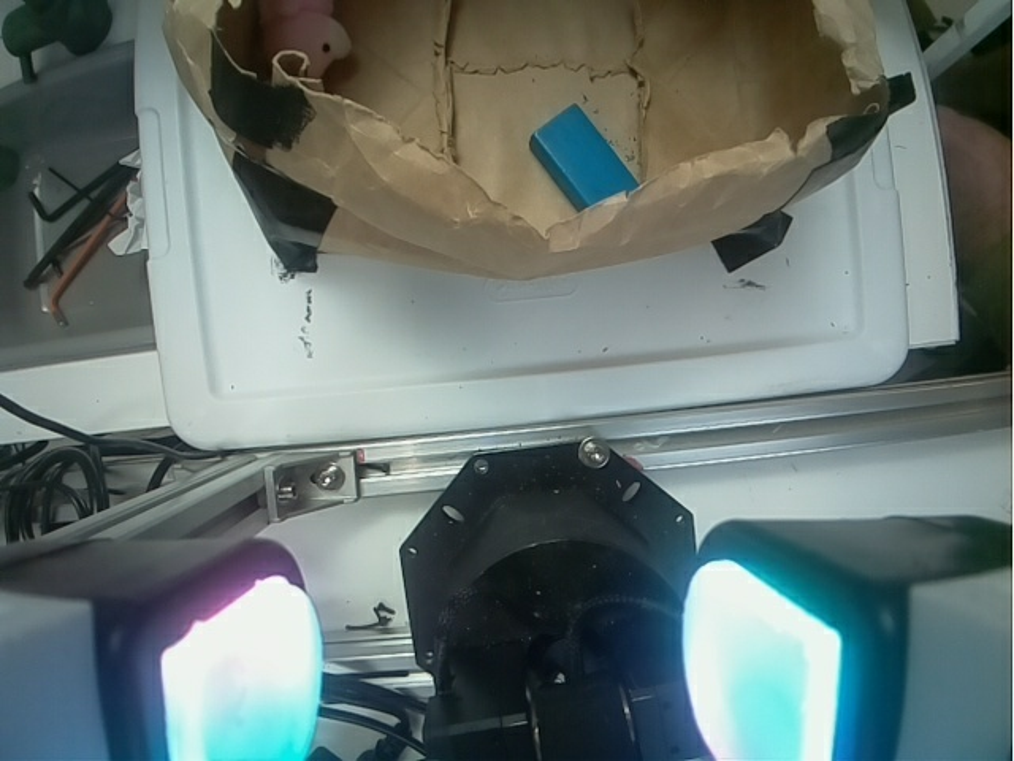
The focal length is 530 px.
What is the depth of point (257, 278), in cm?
28.7
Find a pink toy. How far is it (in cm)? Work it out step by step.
Position in the image: (303, 32)
Edges: (263, 39), (349, 39)
Apparent size = 349 - 263 = 86 px
Physical size ≈ 4.3 cm
Distance = focal length × physical size / apparent size = 530 × 4.3 / 86 = 26.5 cm
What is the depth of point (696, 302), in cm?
27.5
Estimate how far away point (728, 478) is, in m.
0.27
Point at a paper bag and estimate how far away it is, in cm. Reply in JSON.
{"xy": [398, 176], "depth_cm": 15.4}
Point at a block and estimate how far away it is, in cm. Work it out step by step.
Position in the image: (585, 156)
Edges: (554, 182), (608, 142)
Apparent size = √((608 - 554)² + (182 - 142)²) = 67 px
Physical size ≈ 3.4 cm
Distance = focal length × physical size / apparent size = 530 × 3.4 / 67 = 26.9 cm
